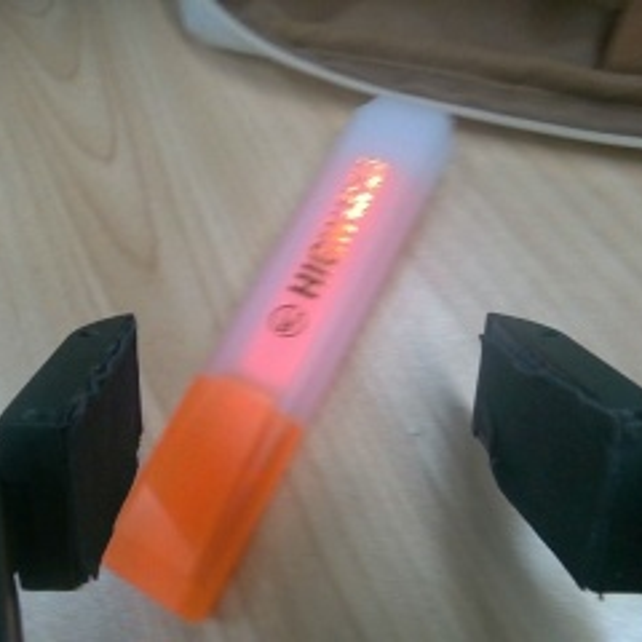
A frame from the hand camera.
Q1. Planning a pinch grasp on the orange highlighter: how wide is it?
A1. I'd put it at 2.3 cm.

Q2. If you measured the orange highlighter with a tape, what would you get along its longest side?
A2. close to 12.1 cm

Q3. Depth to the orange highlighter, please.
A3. Its depth is about 11.4 cm.

